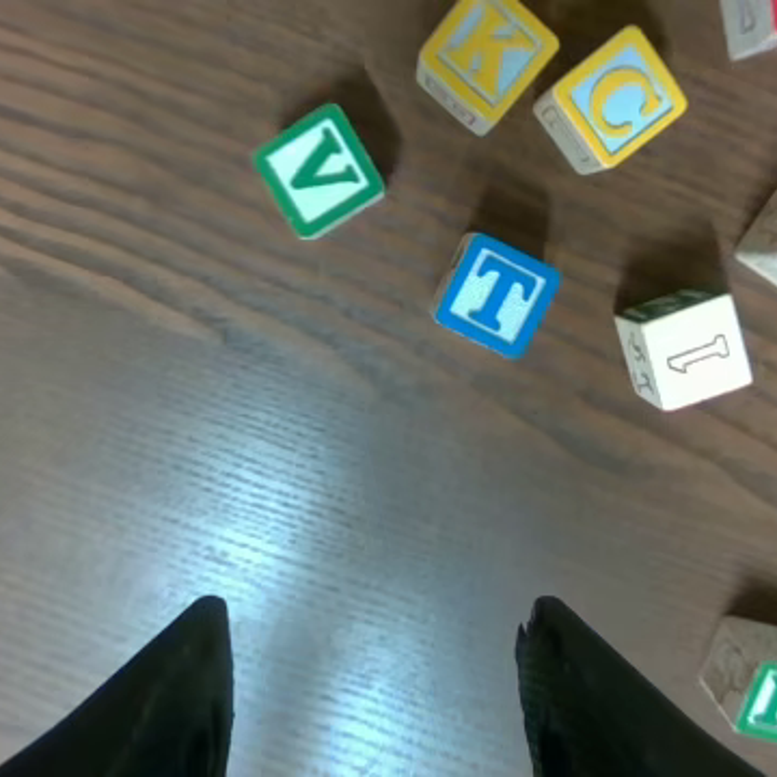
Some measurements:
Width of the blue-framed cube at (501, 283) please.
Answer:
3.1 centimeters
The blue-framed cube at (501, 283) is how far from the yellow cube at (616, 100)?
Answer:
6.1 centimeters
